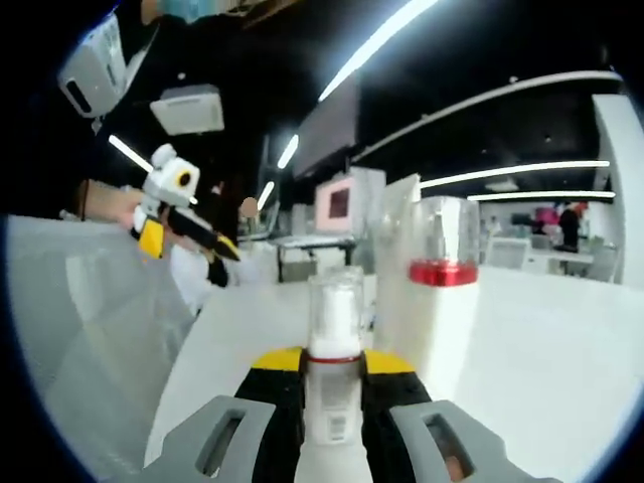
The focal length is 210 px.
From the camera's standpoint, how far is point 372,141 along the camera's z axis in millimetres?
3722

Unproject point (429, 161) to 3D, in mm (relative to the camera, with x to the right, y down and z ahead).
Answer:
(2117, -2018, 4166)

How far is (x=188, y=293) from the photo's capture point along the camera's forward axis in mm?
649

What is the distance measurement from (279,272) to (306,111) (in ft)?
7.88

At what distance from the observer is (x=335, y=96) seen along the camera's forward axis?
0.72m

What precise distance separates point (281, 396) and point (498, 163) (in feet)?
16.88

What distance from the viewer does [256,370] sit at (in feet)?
0.24

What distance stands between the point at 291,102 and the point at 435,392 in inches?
125.92

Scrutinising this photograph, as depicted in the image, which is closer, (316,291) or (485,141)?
(316,291)

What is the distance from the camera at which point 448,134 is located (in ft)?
10.01

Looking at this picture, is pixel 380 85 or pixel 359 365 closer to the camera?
pixel 359 365

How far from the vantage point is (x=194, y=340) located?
238 mm

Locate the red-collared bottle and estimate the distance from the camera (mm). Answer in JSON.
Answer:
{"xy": [443, 292], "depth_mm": 103}

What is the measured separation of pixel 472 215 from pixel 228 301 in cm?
48.1

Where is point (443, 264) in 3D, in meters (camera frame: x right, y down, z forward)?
(0.061, 0.007, 0.109)

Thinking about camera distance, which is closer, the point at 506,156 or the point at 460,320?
the point at 460,320

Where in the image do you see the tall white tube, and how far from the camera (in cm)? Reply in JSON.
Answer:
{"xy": [398, 272], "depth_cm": 14.9}

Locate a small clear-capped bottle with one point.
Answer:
(334, 372)

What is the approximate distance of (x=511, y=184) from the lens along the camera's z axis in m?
3.35

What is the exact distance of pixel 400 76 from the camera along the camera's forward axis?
6.319 feet
